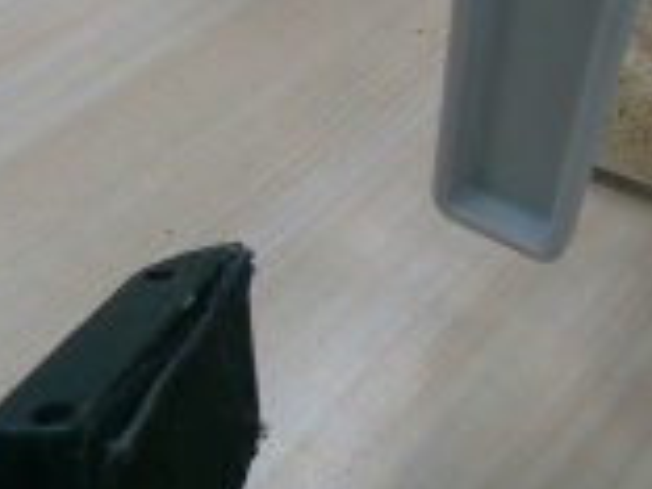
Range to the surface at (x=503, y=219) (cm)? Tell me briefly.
The camera sees the surface at (x=503, y=219) at a depth of 12.8 centimeters.

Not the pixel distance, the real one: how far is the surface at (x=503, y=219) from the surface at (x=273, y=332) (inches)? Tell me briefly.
The distance from the surface at (x=503, y=219) to the surface at (x=273, y=332) is 1.8 inches.

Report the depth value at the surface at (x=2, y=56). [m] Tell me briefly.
From the viewpoint of this photo, the surface at (x=2, y=56) is 0.196 meters away.

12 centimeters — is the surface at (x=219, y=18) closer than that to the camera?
No.

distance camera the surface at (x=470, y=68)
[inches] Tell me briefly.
The surface at (x=470, y=68) has a depth from the camera of 4.5 inches.

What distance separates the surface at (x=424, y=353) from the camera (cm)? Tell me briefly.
The surface at (x=424, y=353) lies at roughly 14.9 centimeters from the camera.

